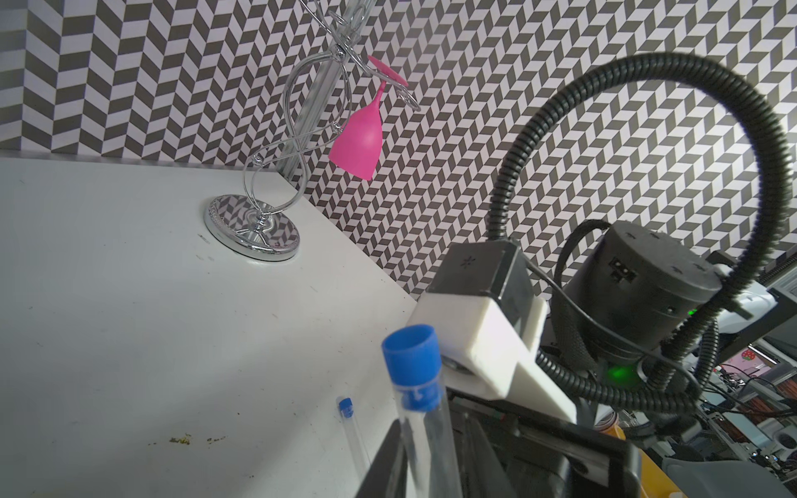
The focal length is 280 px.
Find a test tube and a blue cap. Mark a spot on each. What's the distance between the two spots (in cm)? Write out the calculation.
Test tube: at (413, 405), depth ~ 7.0 cm
Blue cap: at (416, 357), depth ~ 6.6 cm
Gap across the image ~ 1.3 cm
Depth gap = 7.0 - 6.6 = 0.4 cm
Total distance = sqrt(gap across the image**2 + depth gap**2) = sqrt(1.3**2 + 0.4**2) = 1.4 cm
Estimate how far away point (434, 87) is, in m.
0.623
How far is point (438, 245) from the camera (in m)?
0.715
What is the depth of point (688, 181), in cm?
53.8
